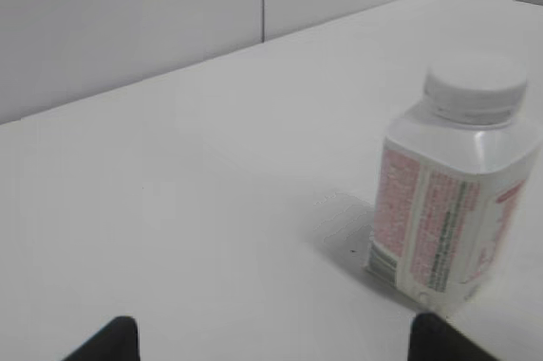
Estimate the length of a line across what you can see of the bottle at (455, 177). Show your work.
Actual size ≈ 6.3 cm
Edges: (383, 148), (517, 203)
Size in the image = √((517 − 383)² + (203 − 148)²) = 145 px
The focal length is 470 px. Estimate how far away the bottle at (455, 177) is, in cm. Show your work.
Distance from the camera = focal length × actual size ÷ size in the image = 470 × 6.3 ÷ 145 = 20.4 cm
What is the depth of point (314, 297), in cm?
23.8
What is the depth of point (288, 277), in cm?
25.0
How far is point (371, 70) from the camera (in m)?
0.52
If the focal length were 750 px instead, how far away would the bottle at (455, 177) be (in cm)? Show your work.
Distance from the camera = focal length × actual size ÷ size in the image = 750 × 6.3 ÷ 145 = 32.6 cm
